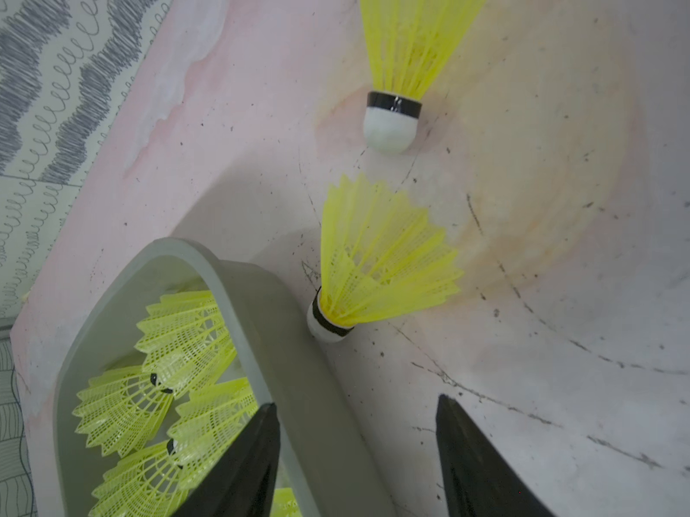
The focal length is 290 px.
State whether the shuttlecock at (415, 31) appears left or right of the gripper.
right

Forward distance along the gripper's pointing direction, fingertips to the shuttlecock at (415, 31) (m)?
about 0.071 m

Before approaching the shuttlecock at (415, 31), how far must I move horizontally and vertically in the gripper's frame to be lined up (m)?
0.022 m right; 0.109 m up

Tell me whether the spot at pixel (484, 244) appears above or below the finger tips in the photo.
above

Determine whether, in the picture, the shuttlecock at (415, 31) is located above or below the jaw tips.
above

